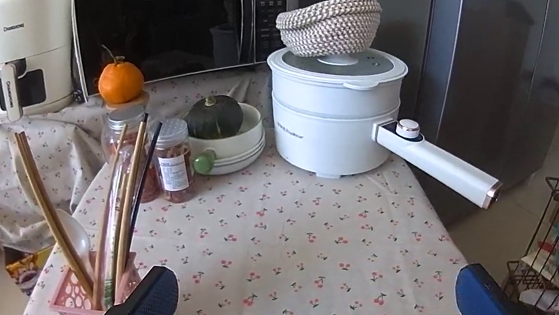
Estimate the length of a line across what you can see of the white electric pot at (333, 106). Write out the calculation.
True size ≈ 19.4 cm
Edges: (375, 167), (396, 58)
Apparent size = √((396 - 375)² + (167 - 58)²) = 111 px
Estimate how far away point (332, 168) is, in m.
0.54
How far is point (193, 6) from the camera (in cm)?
56.0
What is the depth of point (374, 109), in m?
0.49
